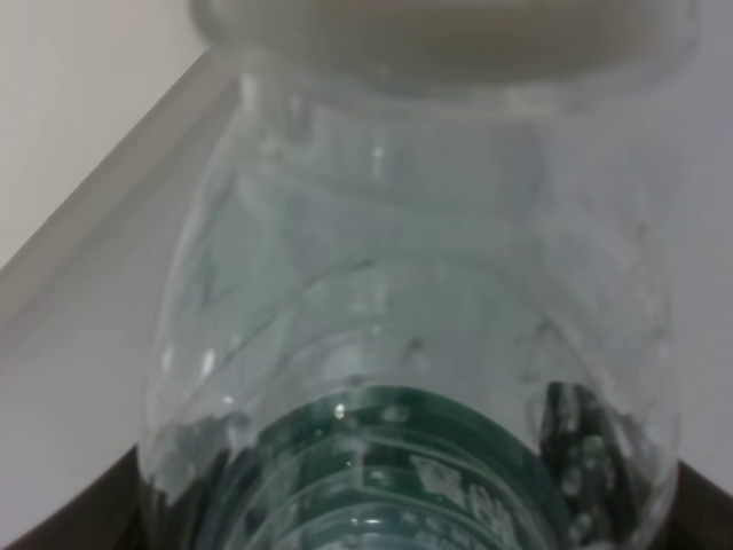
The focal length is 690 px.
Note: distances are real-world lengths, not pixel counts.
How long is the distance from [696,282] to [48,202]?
0.762ft

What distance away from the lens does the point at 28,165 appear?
23.9 centimetres

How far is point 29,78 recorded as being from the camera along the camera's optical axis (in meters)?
0.22

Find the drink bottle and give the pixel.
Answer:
[412,379]

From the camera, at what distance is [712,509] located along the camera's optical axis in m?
0.10

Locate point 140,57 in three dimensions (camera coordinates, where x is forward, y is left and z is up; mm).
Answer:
(240, 77, 76)

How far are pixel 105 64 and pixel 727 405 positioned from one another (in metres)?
0.24

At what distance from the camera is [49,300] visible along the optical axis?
0.27m

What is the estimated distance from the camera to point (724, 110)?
0.24 meters

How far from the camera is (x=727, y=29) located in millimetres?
240

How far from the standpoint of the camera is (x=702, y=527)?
10.0 cm

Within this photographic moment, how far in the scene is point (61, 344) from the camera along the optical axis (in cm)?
27.1

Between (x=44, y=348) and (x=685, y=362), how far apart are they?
0.797ft

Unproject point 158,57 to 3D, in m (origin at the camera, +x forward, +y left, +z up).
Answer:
(0.243, 0.072, 0.077)

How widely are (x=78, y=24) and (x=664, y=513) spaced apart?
0.21m
